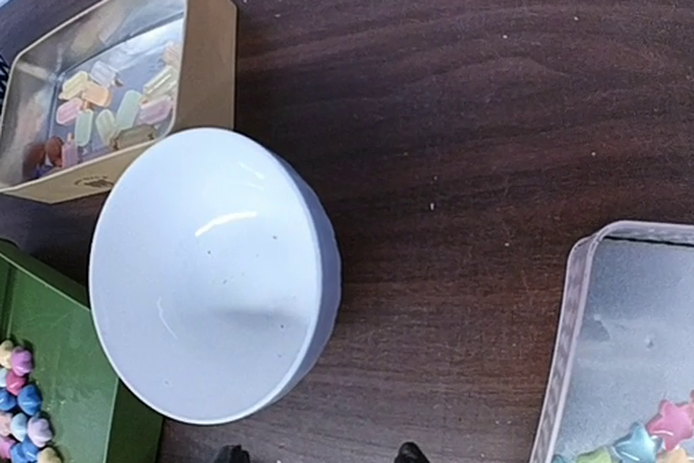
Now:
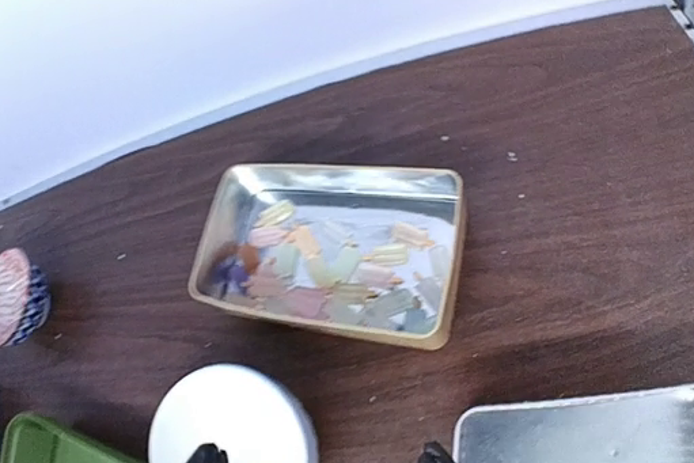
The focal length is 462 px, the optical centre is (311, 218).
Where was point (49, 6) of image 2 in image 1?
out of view
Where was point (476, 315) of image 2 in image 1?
[596, 94]
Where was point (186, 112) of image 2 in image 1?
out of view
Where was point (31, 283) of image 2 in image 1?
out of view
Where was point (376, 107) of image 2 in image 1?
out of view
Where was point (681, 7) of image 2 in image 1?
out of view
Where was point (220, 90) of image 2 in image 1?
out of view
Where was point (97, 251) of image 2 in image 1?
hidden
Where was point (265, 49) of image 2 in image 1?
out of view
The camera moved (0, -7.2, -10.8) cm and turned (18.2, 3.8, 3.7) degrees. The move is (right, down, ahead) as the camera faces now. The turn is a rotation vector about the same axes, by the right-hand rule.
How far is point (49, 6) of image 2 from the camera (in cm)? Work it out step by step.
Match in image 1: out of view, so can't triangulate
Depth ≈ 35.7 cm
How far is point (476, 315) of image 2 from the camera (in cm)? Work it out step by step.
Match in image 1: (596, 94)
Lens distortion: too large to triangulate
Depth ≈ 30.2 cm
